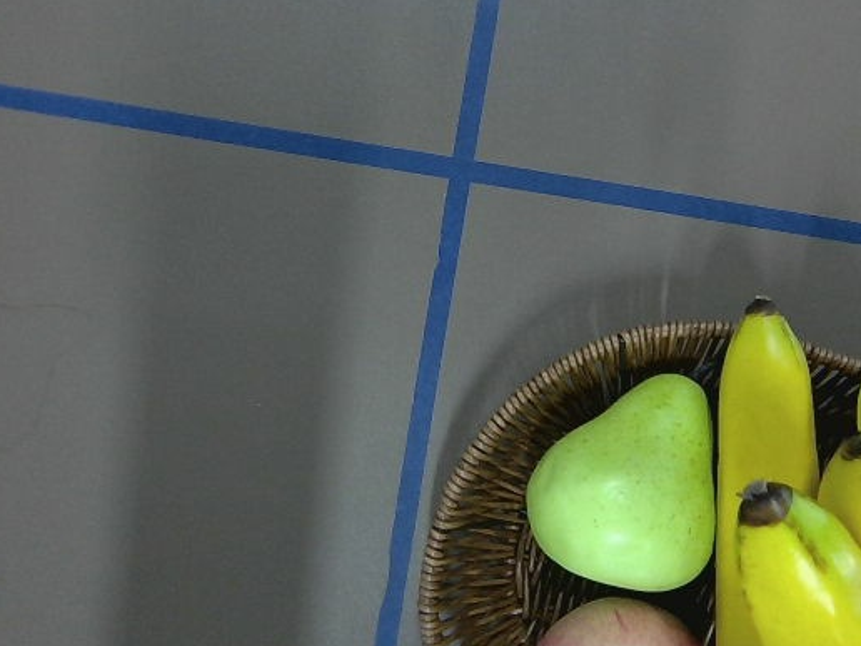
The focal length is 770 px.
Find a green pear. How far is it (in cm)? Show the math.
Location: (623, 489)
Endpoints: (620, 398), (620, 586)
Apparent size = 586 - 398 = 188 px
Real size ~ 7.3 cm
Depth = focal length * real size / apparent size = 770 * 7.3 / 188 = 29.9 cm
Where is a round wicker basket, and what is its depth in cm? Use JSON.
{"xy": [493, 593], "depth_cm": 34.6}
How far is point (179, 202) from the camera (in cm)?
35.2
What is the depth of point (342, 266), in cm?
35.6
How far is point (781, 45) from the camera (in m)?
0.363
